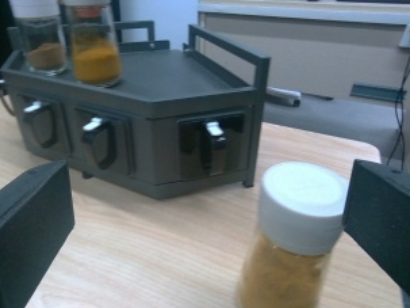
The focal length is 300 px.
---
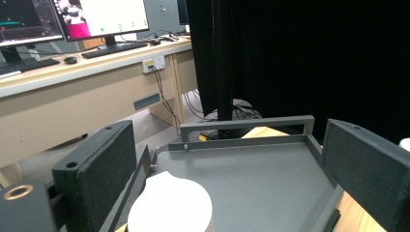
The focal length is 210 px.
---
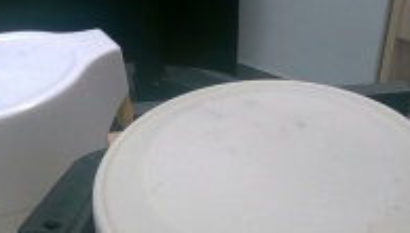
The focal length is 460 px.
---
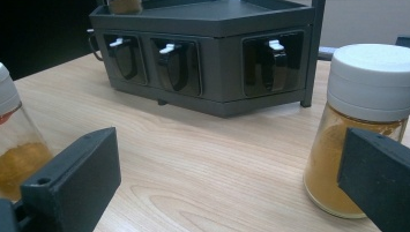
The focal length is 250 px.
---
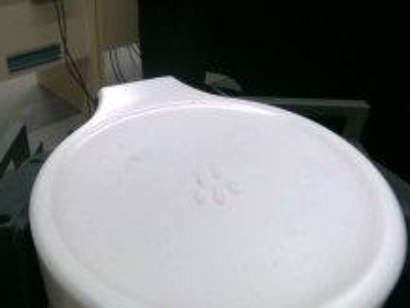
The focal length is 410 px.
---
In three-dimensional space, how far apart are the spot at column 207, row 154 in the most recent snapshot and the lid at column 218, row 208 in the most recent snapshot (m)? Around 0.015 m.
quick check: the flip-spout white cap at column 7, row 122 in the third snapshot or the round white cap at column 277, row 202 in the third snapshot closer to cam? The round white cap.
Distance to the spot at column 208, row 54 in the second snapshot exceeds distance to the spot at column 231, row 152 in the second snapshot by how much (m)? Around 0.914 m.
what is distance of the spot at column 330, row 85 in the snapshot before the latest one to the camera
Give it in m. Around 0.172 m.
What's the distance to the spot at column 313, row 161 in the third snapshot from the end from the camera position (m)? Around 0.078 m.
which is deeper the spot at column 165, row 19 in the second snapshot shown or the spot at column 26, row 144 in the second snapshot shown The spot at column 165, row 19 in the second snapshot shown.
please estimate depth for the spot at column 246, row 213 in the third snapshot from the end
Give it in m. Around 0.070 m.
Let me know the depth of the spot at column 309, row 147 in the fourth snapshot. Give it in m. Around 0.289 m.
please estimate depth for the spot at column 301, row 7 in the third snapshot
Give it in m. Around 1.536 m.
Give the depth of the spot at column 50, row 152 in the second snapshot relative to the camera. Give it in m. Around 1.831 m.
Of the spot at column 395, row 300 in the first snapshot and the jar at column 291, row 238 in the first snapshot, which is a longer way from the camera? The spot at column 395, row 300 in the first snapshot.
